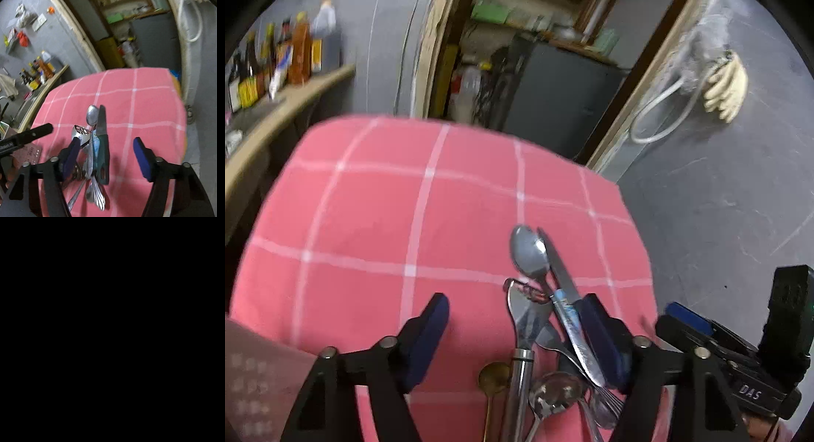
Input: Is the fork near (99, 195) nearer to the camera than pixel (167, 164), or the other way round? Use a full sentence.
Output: Between pixel (167, 164) and the fork near (99, 195), the lens is nearest to pixel (167, 164).
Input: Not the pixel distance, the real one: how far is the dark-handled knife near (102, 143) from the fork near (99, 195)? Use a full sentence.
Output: The vector from the dark-handled knife near (102, 143) to the fork near (99, 195) has a length of 0.096 metres.
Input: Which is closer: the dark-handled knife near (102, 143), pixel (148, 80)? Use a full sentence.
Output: Between the dark-handled knife near (102, 143) and pixel (148, 80), the lens is nearest to the dark-handled knife near (102, 143).
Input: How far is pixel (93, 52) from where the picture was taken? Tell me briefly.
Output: Pixel (93, 52) has a depth from the camera of 0.713 metres.
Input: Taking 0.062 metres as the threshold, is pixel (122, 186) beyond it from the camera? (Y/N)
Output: Y
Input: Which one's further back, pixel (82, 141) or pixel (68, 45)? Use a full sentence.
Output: Ranking pixel (82, 141) and pixel (68, 45) by depth, the farther comes out as pixel (68, 45).
